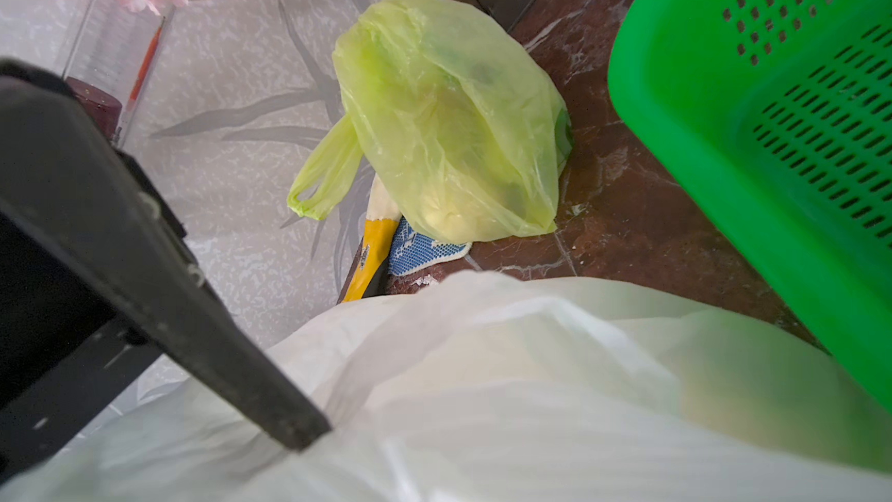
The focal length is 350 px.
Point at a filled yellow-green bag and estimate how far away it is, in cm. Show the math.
Location: (448, 124)
Edge pixels: (341, 97), (571, 142)
Apparent span = √((571 - 341)² + (142 - 97)²) = 234 px
True span ≈ 19.5 cm
Distance from the camera = focal length · true span / apparent span = 350 · 19.5 / 234 = 29.2 cm
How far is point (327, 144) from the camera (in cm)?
29.0
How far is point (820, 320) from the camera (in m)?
0.11
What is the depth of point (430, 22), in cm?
25.4
